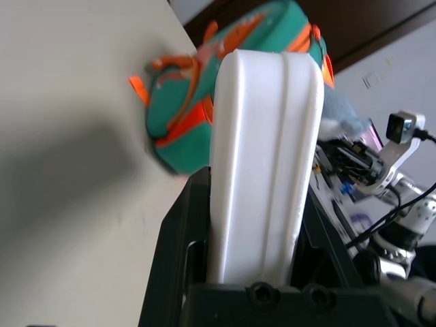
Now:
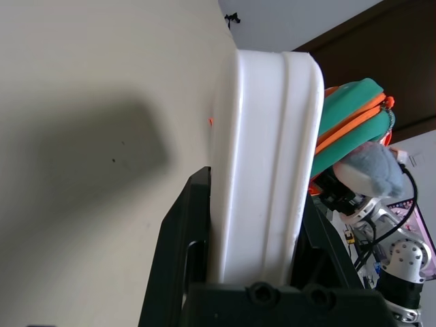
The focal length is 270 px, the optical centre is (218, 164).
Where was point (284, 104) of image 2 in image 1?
moved
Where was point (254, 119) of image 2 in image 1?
moved
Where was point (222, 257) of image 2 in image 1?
moved
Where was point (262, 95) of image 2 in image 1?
moved
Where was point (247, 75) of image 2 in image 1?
moved
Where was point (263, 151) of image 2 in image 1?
moved
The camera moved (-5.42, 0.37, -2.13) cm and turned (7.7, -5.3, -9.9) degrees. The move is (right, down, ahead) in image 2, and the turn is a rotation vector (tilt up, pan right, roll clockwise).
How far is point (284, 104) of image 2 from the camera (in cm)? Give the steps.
Same point in image 1: it moved, so can't triangulate
Depth by eye ≈ 7.3 cm
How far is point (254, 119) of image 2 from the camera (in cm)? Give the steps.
Same point in image 1: it moved, so can't triangulate
Depth by eye ≈ 7.4 cm
